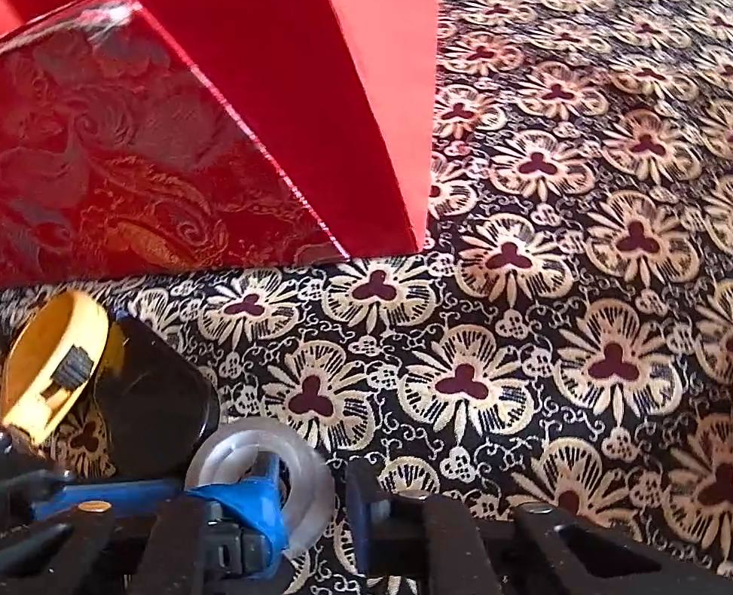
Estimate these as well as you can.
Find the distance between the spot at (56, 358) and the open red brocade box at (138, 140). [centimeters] Between the spot at (56, 358) and the open red brocade box at (138, 140), the distance is 8.3 cm.
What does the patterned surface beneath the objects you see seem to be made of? Woven fabric
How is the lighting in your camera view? Bright, with some glare
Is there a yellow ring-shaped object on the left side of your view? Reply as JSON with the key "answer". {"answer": "yes"}
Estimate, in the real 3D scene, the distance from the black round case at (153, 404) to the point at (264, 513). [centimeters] The point at (264, 513) lies at a distance from the black round case at (153, 404) of about 9.5 cm.
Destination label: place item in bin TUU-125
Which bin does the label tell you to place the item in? The label says to place the item in bin TUU-125.
